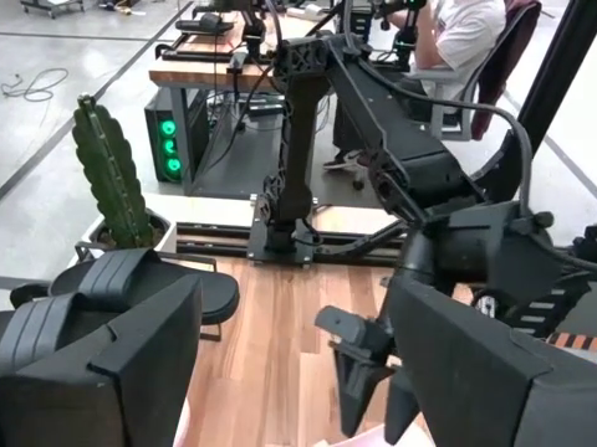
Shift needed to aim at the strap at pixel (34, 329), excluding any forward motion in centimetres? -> Left by 26.2 cm / down by 19.5 cm
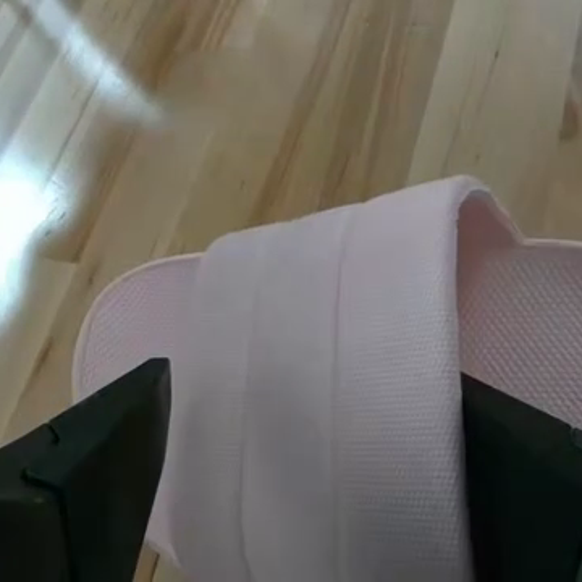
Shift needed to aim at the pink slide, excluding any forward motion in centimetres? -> Right by 0.3 cm / up by 1.4 cm
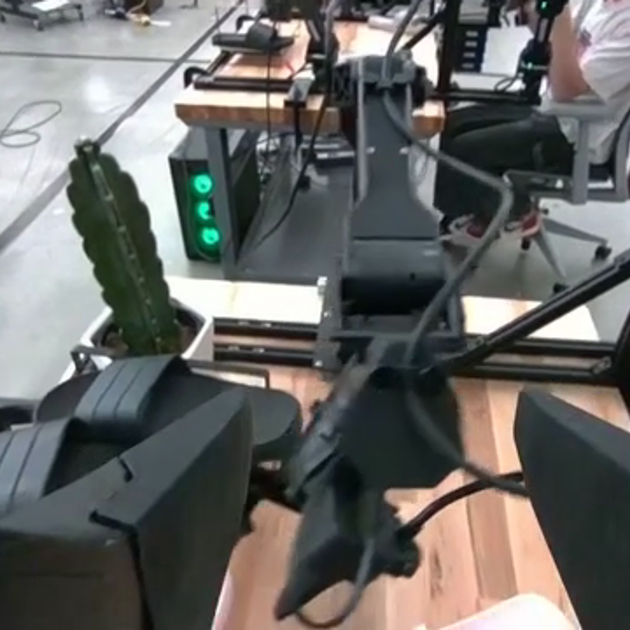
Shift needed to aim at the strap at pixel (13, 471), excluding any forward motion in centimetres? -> Left by 26.3 cm / down by 19.8 cm
